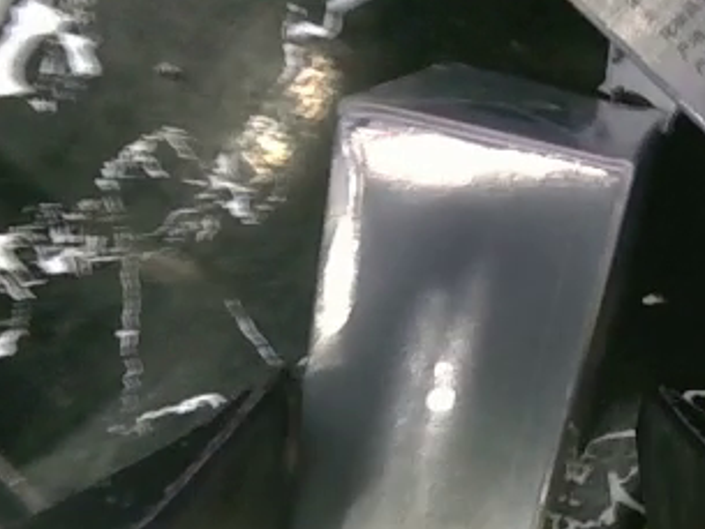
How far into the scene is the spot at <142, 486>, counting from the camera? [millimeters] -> About 103 mm.
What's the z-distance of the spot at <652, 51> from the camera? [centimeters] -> It's 10.2 cm away.
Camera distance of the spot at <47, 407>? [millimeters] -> Somewhere near 212 mm.
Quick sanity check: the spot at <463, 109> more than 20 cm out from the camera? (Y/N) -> N
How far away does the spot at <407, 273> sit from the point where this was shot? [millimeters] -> The spot at <407, 273> sits about 110 mm away.
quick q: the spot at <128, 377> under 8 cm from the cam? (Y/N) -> N
